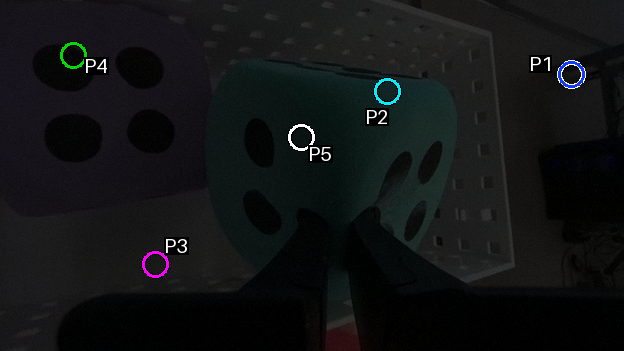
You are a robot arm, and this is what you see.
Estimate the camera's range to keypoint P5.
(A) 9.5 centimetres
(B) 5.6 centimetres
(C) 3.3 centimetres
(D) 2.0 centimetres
A

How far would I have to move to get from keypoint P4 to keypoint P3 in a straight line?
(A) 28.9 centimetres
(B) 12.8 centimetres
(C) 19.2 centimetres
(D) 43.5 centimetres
B

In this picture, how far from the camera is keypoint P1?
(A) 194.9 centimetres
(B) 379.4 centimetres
A

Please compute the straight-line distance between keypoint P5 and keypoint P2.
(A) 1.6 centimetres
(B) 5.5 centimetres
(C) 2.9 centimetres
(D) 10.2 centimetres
C

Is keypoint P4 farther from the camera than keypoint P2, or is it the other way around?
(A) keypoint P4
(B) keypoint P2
A

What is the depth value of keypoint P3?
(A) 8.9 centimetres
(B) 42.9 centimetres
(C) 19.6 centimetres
C

